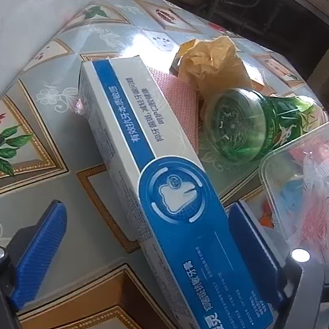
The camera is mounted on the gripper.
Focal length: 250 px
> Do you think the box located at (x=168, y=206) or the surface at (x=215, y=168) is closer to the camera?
the box located at (x=168, y=206)
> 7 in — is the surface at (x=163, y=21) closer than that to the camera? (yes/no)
no
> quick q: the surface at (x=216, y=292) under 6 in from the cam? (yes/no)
yes
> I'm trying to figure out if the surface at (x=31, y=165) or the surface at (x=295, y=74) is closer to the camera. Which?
the surface at (x=31, y=165)
